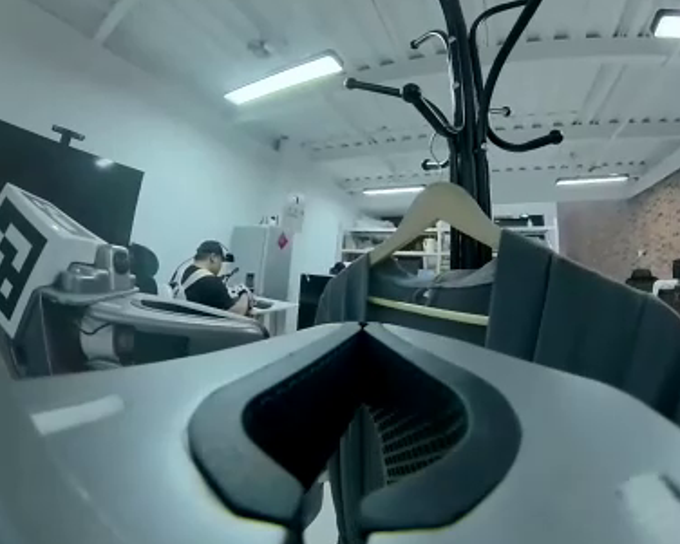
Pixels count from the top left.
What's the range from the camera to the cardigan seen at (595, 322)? 0.147 meters or so.
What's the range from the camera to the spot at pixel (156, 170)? 2.357 meters or so.
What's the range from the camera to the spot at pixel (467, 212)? 0.261 meters or so.
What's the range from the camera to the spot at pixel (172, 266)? 2.712 meters or so.
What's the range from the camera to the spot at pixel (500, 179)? 4.107 meters or so.
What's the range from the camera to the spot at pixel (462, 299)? 0.273 meters or so.
